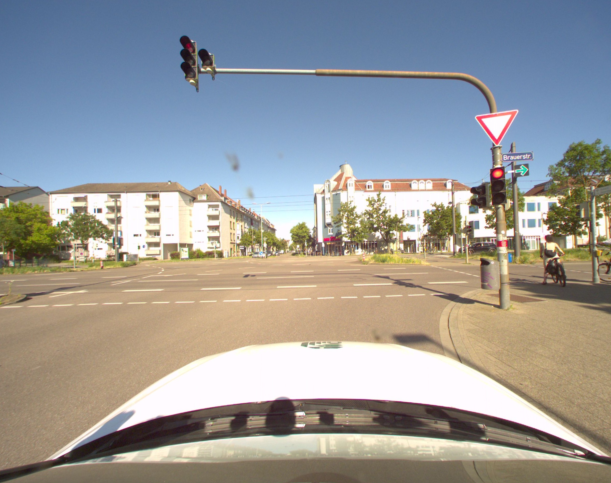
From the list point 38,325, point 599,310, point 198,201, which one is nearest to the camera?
point 599,310

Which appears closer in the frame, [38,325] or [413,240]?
[38,325]

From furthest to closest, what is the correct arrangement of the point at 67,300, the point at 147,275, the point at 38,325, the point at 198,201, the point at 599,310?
the point at 198,201 → the point at 147,275 → the point at 67,300 → the point at 38,325 → the point at 599,310

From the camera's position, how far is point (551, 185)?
1723 cm

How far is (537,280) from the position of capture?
949 cm

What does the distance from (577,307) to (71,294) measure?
50.0 feet

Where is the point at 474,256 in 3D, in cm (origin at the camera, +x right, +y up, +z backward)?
(1721, -152, -2437)

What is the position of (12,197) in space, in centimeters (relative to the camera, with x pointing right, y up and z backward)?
(-6282, 916, -5736)

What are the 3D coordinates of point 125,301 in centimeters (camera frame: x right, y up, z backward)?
(-565, -185, -814)

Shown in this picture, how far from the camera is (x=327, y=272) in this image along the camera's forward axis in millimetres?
14647

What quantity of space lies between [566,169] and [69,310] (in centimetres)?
2699

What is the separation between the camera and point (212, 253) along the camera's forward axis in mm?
58214

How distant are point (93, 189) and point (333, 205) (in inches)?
2104

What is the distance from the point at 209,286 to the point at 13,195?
75.9m

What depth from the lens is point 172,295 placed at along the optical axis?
28.7 feet

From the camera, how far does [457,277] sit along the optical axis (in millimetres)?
10945

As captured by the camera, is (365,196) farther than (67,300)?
Yes

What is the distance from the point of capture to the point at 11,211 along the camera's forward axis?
51.5 m

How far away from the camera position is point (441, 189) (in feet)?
178

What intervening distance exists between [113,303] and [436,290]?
33.0ft

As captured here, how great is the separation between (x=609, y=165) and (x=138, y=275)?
105 ft

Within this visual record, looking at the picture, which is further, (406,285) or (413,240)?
(413,240)

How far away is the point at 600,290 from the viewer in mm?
6706
